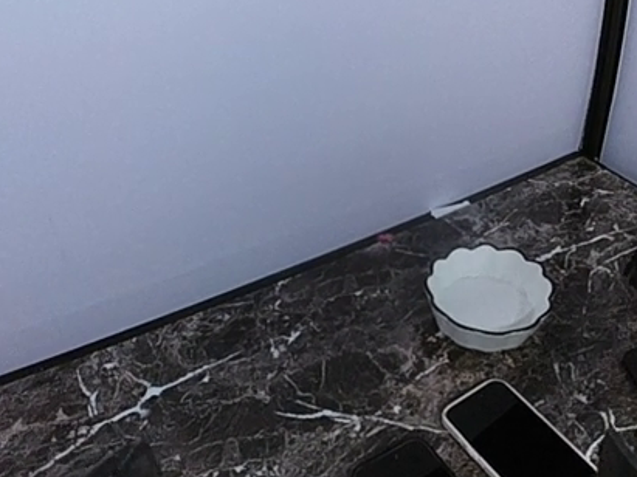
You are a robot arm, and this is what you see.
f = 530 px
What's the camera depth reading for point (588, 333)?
52.5 centimetres

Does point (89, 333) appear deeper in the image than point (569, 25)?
No

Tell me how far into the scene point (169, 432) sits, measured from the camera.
47.9 centimetres

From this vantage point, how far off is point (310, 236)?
67.1 centimetres

